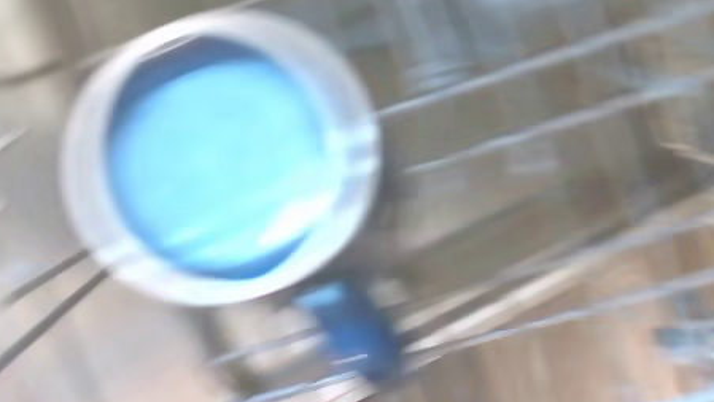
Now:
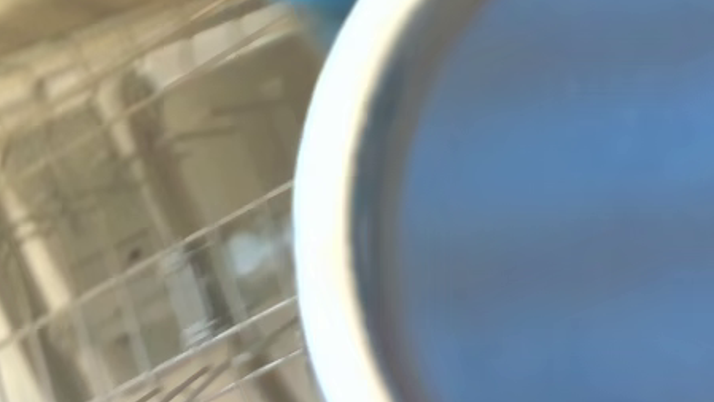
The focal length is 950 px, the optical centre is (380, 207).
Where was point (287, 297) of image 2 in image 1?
[556, 59]
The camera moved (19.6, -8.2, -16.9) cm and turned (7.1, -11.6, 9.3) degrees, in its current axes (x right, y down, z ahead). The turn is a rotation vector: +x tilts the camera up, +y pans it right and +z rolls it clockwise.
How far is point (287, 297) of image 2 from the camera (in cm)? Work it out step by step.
In image 1: (556, 59)
Lens distortion: small
Corrected for the turn = (556, 59) rotated by (-7.1, 11.6, -9.3) degrees = (743, 129)
Parallax in x = 743 - 287 = 456 px
Pixels from centre = 743 - 380 = 363 px
Depth = (focal length × move right - pixels from centre × move ahead) / parallax = (950 × 19.6 - 363 × (-16.9)) / 456 = (18620 - (-6134.7)) / 456 = 24754.7 / 456 = 54.3 cm
